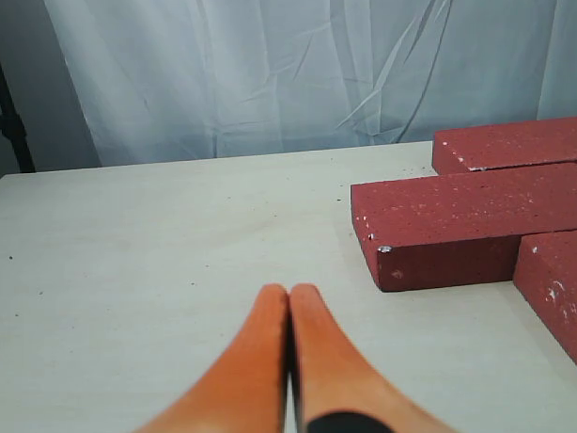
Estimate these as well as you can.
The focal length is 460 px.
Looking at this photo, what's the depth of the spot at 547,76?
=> about 67.5 centimeters
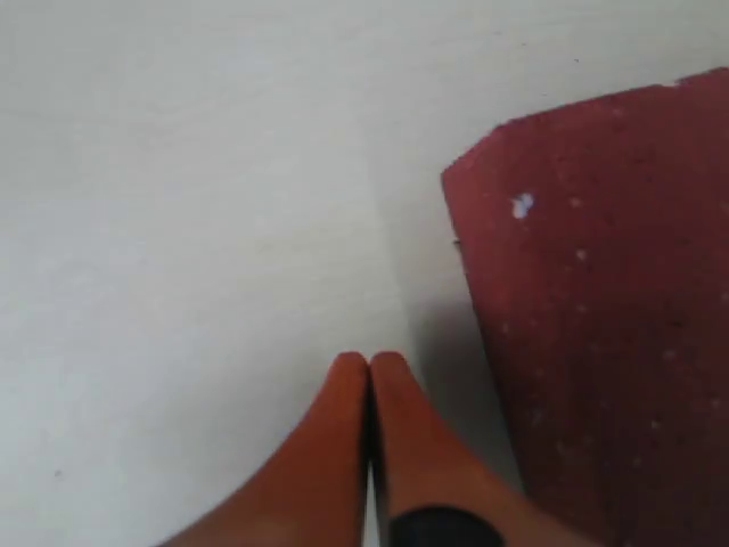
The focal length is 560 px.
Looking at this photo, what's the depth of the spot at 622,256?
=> about 11.4 centimeters
